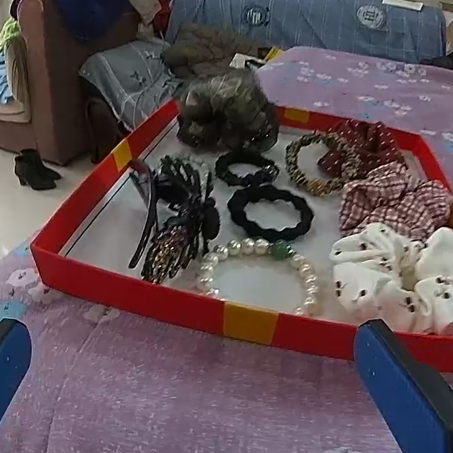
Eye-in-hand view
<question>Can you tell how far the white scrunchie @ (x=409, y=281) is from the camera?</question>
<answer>7 inches</answer>
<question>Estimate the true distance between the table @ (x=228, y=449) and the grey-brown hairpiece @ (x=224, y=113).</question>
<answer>10 inches</answer>
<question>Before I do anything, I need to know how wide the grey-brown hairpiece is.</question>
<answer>3 inches</answer>
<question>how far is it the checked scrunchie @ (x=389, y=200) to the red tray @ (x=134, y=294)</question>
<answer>7 inches</answer>
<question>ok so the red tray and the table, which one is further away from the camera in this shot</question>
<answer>the red tray</answer>
